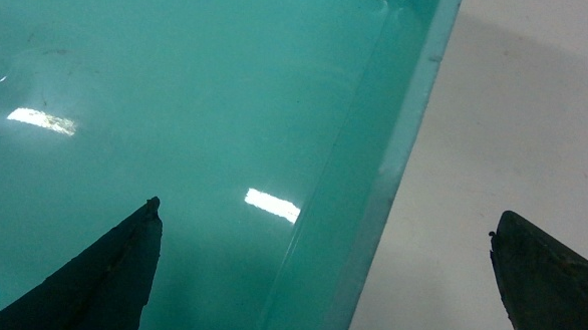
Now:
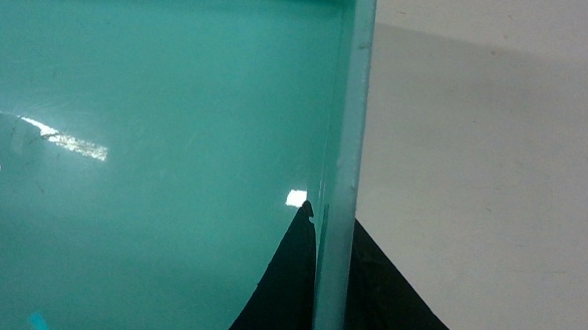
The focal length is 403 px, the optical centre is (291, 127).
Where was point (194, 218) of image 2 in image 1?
[171, 217]
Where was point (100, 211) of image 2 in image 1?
[71, 199]
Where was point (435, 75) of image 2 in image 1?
[437, 96]
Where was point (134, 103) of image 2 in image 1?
[118, 86]
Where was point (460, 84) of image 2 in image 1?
[460, 108]
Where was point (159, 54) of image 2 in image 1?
[150, 36]
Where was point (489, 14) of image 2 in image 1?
[497, 38]
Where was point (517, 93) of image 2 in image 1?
[515, 125]
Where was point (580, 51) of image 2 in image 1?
[582, 89]
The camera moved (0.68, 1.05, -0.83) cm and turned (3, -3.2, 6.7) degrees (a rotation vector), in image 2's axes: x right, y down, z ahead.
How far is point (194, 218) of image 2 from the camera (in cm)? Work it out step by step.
Match in image 1: (171, 217)
Lens distortion: small
Without the rotation = (171, 217) rotated by (-3, 3.2, -6.7) degrees = (206, 250)
Parallax in y = 250 − 218 = 32 px
Pixels from centre = 250 − 127 = 123 px
Depth = (focal length × move down − pixels from centre × move ahead) / parallax = (403 × 1.05 − 123 × (-0.83)) / 32 = (423.15 − (-102.09)) / 32 = 525.24 / 32 = 16.4 cm
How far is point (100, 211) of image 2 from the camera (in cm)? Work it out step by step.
Match in image 1: (71, 199)
Lens distortion: small
Without the rotation = (71, 199) rotated by (-3, 3.2, -6.7) degrees = (108, 242)
Parallax in y = 242 − 211 = 31 px
Pixels from centre = 242 − 127 = 115 px
Depth = (focal length × move down − pixels from centre × move ahead) / parallax = (403 × 1.05 − 115 × (-0.83)) / 31 = (423.15 − (-95.45)) / 31 = 518.6 / 31 = 16.7 cm
